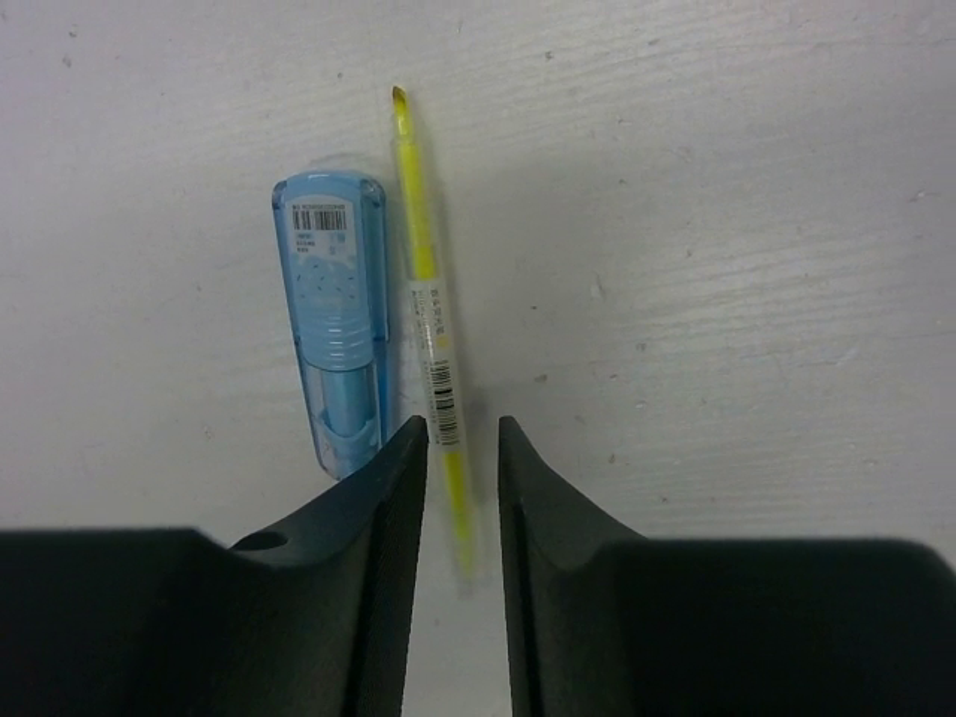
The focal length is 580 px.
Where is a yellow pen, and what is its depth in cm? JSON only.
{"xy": [429, 295], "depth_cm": 15.0}
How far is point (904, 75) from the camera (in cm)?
12.9
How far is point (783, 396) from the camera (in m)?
0.15
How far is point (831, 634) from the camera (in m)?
0.03
